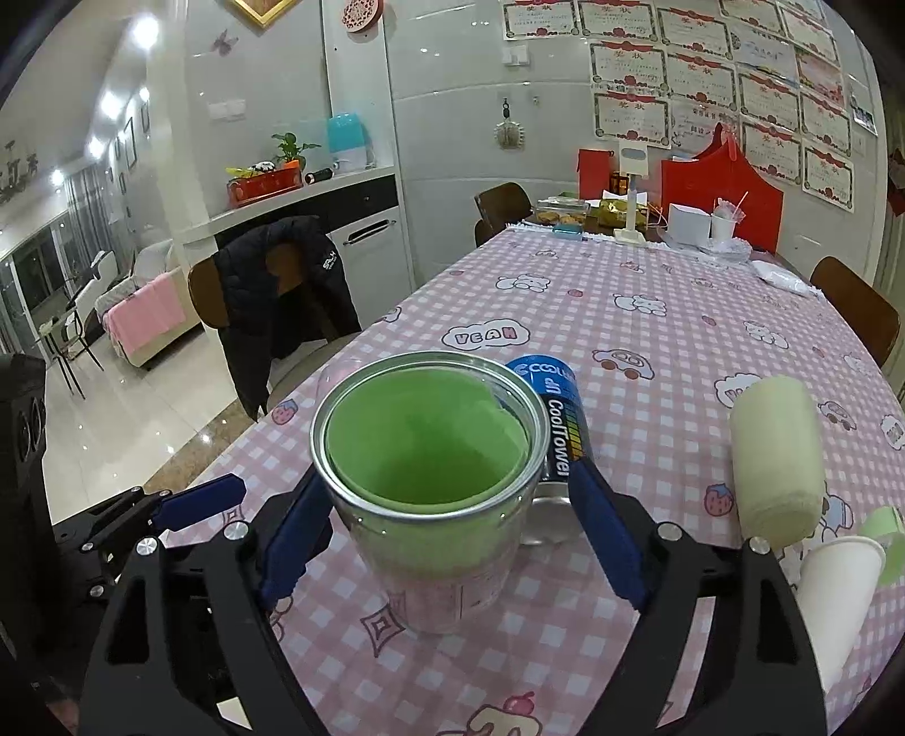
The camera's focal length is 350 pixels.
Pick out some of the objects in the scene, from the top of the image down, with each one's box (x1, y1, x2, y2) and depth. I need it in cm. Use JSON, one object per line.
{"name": "blue plastic container", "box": [327, 113, 365, 153], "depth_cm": 118.8}
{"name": "white desk lamp", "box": [614, 140, 648, 245], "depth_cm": 57.0}
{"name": "red gift bag", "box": [577, 149, 612, 200], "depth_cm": 90.0}
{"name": "red planter", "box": [227, 168, 302, 208], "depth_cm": 90.7}
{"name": "brown wooden chair", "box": [475, 182, 532, 235], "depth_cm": 86.8}
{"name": "white paper cup", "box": [710, 215, 736, 243], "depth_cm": 61.6}
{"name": "black jacket", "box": [213, 216, 361, 420], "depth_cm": 82.9}
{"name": "brown wooden chair", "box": [474, 219, 494, 247], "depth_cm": 83.9}
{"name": "brown wooden chair", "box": [187, 243, 339, 342], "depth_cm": 87.1}
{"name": "blue and silver can", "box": [507, 355, 593, 545], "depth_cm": 16.1}

